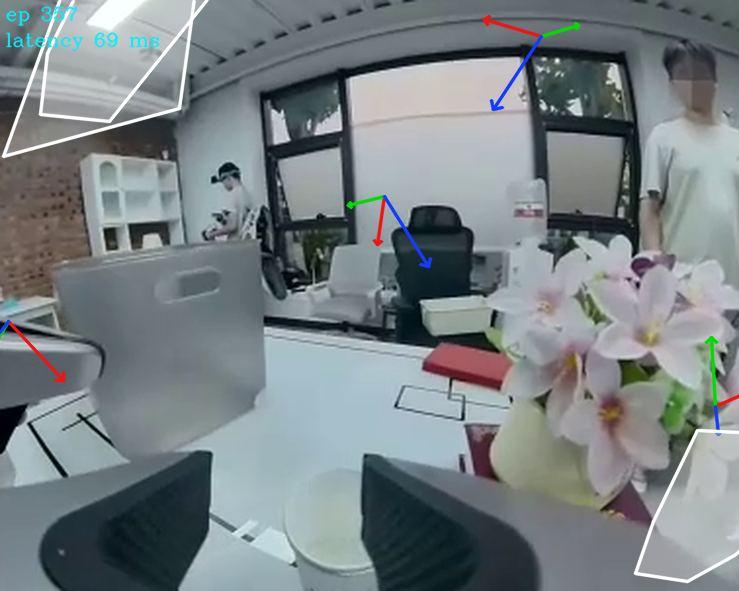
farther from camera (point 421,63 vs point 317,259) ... point 317,259
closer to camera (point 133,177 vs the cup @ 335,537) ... cup @ 335,537
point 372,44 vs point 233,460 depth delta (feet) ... 6.3
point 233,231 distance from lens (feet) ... 7.6
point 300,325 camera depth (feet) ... 9.7
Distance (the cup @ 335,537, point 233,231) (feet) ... 8.3
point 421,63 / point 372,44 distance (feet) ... 1.6
